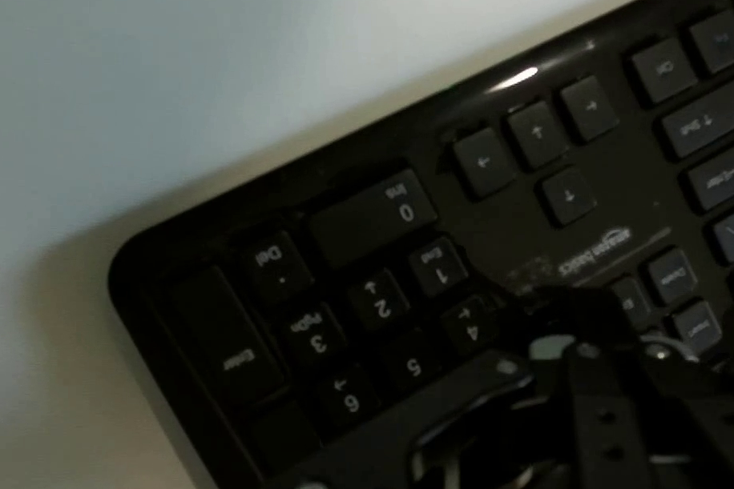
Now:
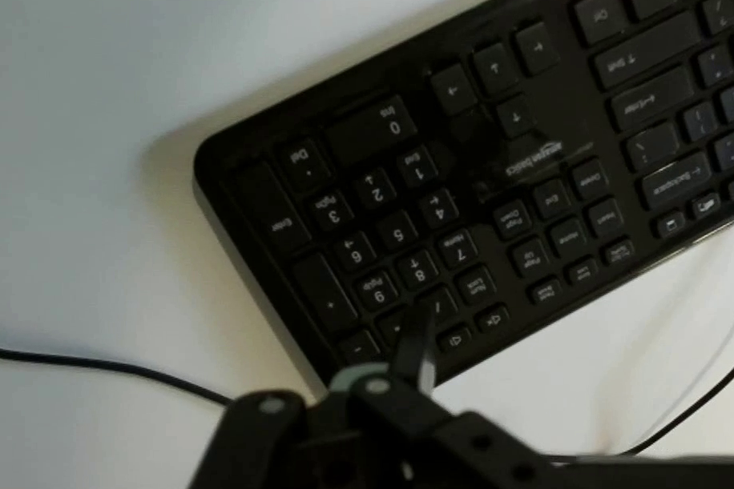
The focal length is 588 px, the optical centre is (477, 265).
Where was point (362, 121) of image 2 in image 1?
[360, 205]
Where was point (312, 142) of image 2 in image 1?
[288, 235]
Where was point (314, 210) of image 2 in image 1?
[289, 334]
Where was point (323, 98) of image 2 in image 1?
[304, 177]
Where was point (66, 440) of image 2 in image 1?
out of view
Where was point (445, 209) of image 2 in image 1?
[479, 325]
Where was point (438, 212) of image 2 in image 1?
[470, 330]
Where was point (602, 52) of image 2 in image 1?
[670, 112]
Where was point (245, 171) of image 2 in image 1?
[186, 281]
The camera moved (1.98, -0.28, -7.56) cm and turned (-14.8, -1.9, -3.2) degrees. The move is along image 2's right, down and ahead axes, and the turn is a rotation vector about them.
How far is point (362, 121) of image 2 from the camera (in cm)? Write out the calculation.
Same point in image 1: (360, 205)
Lens distortion: small
With the camera's turn undone = (360, 205) rotated by (14.8, 1.9, 3.2) degrees = (382, 38)
Shift in y = 38 - 121 = -83 px
Pixels from centre = 38 - 265 = -227 px
Depth = (focal length * move down - pixels from centre * move ahead) / shift = (588 * (-0.28) - (-227) * (-7.56)) / (-83) = (-164.64 - 1716.12) / (-83) = -1880.76 / (-83) = 22.7 cm
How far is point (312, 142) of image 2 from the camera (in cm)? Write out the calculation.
Same point in image 1: (288, 235)
Lens distortion: small
With the camera's turn undone = (288, 235) rotated by (14.8, 1.9, 3.2) degrees = (307, 68)
Shift in y = 68 - 142 = -74 px
Pixels from centre = 68 - 265 = -197 px
Depth = (focal length * move down - pixels from centre * move ahead) / shift = (588 * (-0.28) - (-197) * (-7.56)) / (-74) = (-164.64 - 1489.32) / (-74) = -1653.96 / (-74) = 22.4 cm
